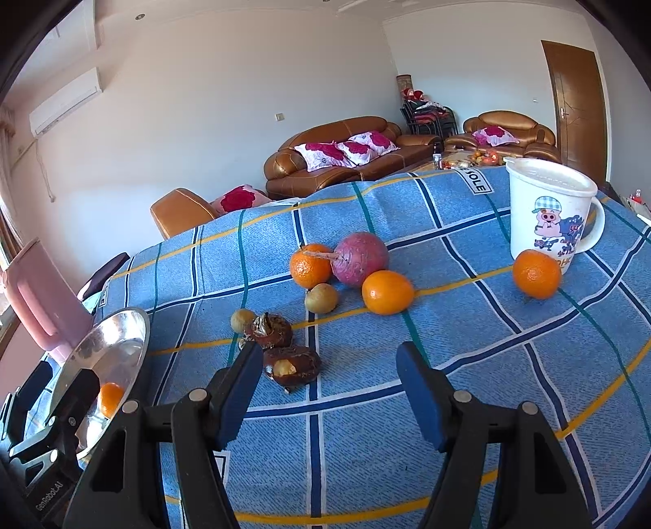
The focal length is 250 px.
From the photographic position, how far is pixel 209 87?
5.644 ft

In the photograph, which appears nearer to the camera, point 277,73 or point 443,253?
point 443,253

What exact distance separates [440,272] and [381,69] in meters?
4.299

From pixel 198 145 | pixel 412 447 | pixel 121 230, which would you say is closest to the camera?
pixel 412 447

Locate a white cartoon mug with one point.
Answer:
(549, 212)

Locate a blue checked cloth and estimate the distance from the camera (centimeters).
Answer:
(488, 366), 13.3 centimeters

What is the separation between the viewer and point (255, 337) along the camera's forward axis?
0.184 meters

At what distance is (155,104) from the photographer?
4.800ft

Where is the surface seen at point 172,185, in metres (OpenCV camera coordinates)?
(-1.461, -0.892, 1.895)

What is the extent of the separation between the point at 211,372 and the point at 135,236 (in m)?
2.389

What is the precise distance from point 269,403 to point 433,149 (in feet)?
11.025

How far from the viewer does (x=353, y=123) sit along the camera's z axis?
265.3 centimetres

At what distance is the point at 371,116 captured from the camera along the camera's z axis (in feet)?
9.433

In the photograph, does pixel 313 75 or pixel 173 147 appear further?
pixel 313 75

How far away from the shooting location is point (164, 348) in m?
0.233

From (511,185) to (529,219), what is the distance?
38 millimetres

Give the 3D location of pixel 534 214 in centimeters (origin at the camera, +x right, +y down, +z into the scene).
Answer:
(17.4, -5.6, 15.2)

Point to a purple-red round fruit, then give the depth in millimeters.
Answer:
(360, 258), 207 millimeters

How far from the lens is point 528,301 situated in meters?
0.162

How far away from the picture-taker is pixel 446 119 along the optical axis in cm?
285.0
